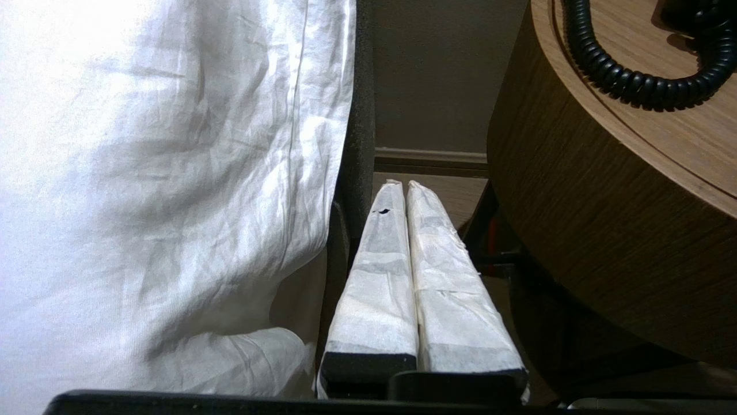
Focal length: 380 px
What's the 3D distance pixel [572, 279] to pixel [629, 107]? In cm, please. Tell me briefly.
=> Somewhere around 16.7 centimeters.
In three-dimensional space, how far apart are pixel [61, 187] and pixel [42, 165]? In cm, please. Tell me briefly.
=> Just about 1.1 centimeters.
Determine whether pixel [566, 163] is positioned farther from the camera than pixel [182, 208]. Answer yes or no.
=> yes
How far off is pixel [270, 231] from whoever took this picture? In cm, please. Tell me briefly.
=> Estimated at 21.0 centimeters.
camera to pixel [61, 187] distance pls
In cm, please. Answer in a sentence.
=> I'd say 14.0 centimeters.
